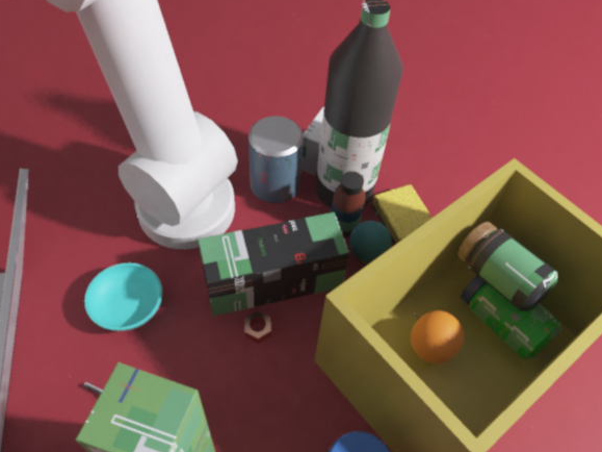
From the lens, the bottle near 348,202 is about 76.3 cm away.
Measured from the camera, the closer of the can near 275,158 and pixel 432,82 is the can near 275,158.
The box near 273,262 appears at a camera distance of 69.6 cm.
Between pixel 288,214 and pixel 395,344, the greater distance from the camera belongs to pixel 288,214.
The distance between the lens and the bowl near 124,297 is 75.2 cm.
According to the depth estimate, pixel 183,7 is 110.5 cm from the camera.
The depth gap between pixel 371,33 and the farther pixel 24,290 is 12.4 cm.
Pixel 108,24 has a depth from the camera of 56.9 cm.
